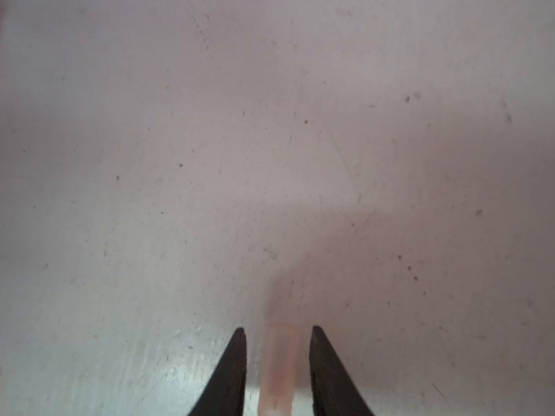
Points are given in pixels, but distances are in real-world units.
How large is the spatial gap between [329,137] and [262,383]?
0.12m

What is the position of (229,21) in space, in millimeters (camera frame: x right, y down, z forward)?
(-29, -104, 139)

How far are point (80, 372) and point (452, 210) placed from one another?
206 millimetres

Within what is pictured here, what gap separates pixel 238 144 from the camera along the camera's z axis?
0.13 m

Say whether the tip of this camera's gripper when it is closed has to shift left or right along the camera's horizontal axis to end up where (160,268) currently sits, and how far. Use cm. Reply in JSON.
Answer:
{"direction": "left", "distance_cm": 6.2}

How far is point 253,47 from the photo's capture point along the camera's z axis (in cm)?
13.6

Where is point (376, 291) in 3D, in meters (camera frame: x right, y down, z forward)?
(0.050, 0.039, 0.117)

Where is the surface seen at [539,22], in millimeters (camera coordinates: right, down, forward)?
(144, -95, 129)

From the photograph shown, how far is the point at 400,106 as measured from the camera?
0.13 meters

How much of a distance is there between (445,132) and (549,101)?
0.181 feet

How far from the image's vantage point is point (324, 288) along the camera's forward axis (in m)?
0.12

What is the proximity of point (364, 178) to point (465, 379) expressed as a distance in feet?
0.33

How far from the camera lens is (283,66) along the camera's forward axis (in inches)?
5.27

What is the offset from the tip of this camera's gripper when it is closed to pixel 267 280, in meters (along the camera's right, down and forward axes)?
(-0.005, -0.015, 0.026)

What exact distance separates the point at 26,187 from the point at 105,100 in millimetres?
65

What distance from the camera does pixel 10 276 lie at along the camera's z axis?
0.13m

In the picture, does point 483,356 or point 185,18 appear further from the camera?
point 185,18

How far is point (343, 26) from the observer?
0.14 metres

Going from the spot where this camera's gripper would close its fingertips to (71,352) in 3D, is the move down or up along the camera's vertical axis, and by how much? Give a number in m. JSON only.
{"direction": "down", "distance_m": 0.020}

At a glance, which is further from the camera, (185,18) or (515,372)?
(185,18)

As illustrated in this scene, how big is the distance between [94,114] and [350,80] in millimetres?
149

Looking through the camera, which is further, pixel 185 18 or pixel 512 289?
pixel 185 18

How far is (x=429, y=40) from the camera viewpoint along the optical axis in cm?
13.1

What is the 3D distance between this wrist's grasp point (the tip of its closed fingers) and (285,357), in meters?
0.03

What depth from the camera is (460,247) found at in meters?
0.12
